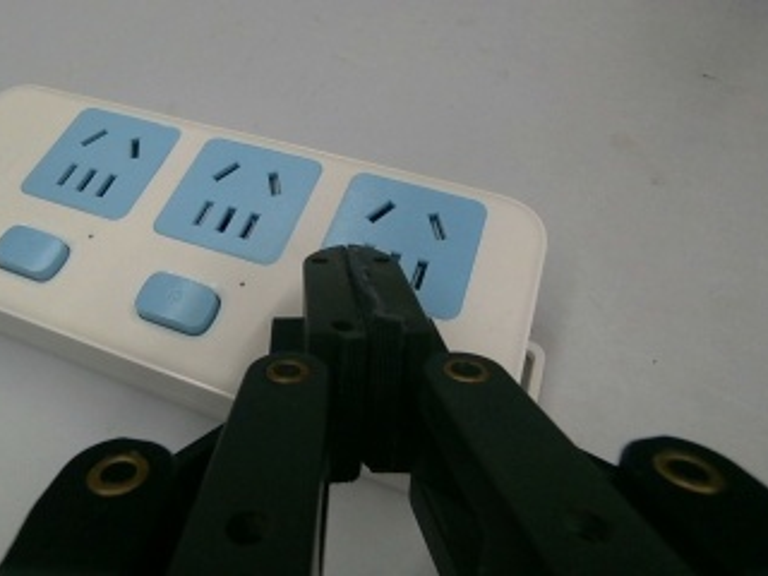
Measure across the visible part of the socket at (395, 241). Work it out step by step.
Physical size ≈ 3.4 cm
Edges: (331, 224), (472, 263)
Size in the image = √((472 - 331)² + (263 - 224)²) = 146 px
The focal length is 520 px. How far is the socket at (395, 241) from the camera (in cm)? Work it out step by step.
Depth = focal length × physical size / size in the image = 520 × 3.4 / 146 = 12.1 cm
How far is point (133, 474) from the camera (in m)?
0.061
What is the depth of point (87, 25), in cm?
22.1
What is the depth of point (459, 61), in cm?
19.4
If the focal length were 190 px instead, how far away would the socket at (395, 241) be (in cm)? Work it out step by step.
Depth = focal length × physical size / size in the image = 190 × 3.4 / 146 = 4.4 cm
